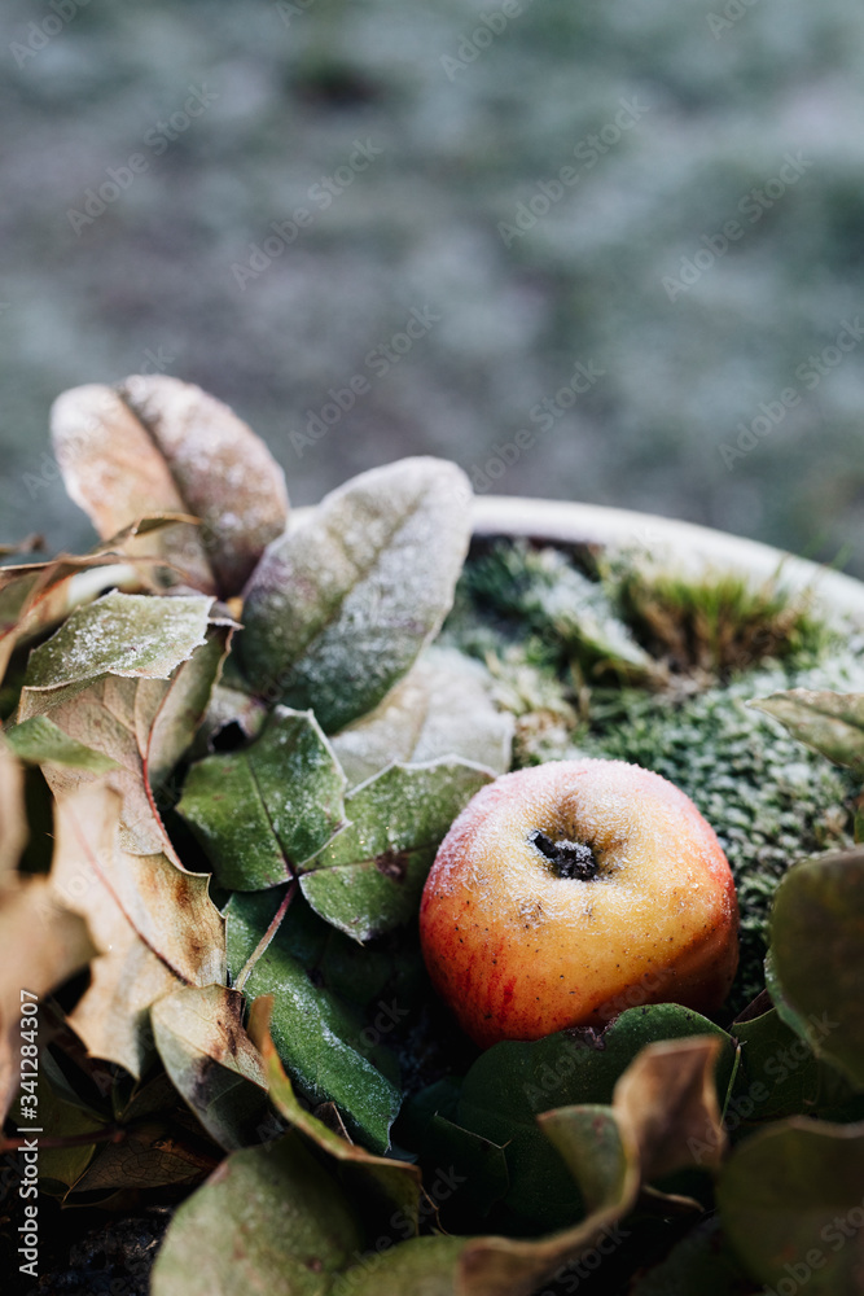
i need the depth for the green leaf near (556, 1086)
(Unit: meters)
about 0.303 m
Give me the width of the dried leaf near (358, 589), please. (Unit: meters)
about 0.044 m
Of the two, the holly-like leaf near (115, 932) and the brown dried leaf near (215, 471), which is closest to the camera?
the holly-like leaf
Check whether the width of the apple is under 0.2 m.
yes
